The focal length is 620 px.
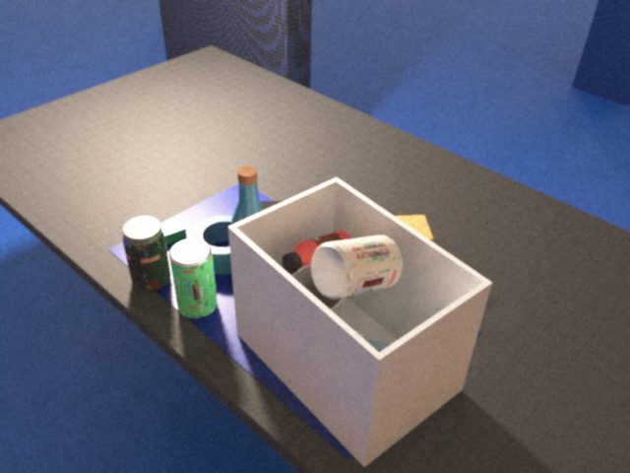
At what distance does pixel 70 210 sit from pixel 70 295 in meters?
0.788

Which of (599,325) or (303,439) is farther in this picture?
(599,325)

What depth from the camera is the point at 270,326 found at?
886 millimetres

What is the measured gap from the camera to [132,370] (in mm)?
1727

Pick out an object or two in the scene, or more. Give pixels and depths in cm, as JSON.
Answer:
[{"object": "block", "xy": [173, 232], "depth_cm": 116.3}, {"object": "can", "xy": [193, 278], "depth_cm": 96.4}, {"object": "jar", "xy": [146, 253], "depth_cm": 101.3}]

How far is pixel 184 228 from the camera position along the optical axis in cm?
117.3

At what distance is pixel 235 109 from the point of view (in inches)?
62.52

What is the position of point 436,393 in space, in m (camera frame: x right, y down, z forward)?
(0.169, 0.218, 0.864)

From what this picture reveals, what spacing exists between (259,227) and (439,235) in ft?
1.490

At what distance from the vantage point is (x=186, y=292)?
0.983m

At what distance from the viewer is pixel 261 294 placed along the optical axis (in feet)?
2.839

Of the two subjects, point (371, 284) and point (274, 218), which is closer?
point (371, 284)

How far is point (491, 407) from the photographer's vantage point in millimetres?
906

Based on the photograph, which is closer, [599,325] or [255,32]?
[599,325]

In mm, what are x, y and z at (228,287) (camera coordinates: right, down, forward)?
(-150, 88, 1085)

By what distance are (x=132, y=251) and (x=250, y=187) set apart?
229mm

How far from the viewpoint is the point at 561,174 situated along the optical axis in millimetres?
2545

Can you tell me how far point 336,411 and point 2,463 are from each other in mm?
1081
